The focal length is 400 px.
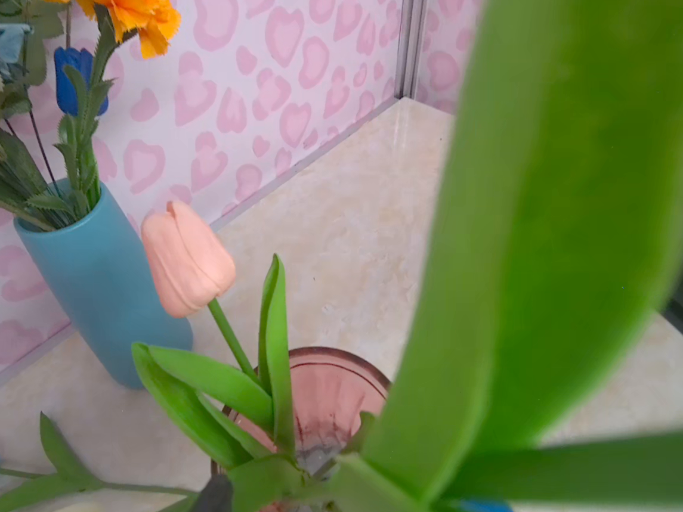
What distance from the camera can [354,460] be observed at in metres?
0.092

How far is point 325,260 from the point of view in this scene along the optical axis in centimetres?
55.2

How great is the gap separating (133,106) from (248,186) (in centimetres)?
22.6

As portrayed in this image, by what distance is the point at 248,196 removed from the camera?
66.1 cm

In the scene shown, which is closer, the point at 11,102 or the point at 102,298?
the point at 11,102

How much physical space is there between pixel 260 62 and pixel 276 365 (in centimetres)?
48.4

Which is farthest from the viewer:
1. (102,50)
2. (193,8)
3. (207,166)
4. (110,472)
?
(207,166)

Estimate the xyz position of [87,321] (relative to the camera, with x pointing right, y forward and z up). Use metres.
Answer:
(-0.229, 0.340, -0.056)

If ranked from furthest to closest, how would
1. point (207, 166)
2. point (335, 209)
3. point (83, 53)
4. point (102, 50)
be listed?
point (335, 209) → point (207, 166) → point (83, 53) → point (102, 50)

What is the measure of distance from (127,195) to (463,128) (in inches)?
20.46

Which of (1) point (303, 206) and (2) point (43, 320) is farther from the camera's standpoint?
(1) point (303, 206)

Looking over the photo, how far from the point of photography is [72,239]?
287 millimetres

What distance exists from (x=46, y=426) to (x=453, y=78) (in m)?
0.828

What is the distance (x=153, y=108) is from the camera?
473 mm

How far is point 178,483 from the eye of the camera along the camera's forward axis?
37.2 cm

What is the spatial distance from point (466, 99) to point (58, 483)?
0.471m

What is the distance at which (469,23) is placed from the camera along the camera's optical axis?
735 millimetres

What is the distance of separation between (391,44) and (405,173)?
26.8 centimetres

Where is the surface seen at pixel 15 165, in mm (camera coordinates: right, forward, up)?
(-246, 282, 63)

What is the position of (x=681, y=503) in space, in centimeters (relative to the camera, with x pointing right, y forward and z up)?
(4.4, 5.5, -3.0)

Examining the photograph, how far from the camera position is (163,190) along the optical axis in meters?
0.532

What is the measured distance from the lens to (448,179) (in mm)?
73

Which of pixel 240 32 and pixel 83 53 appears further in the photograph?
pixel 240 32
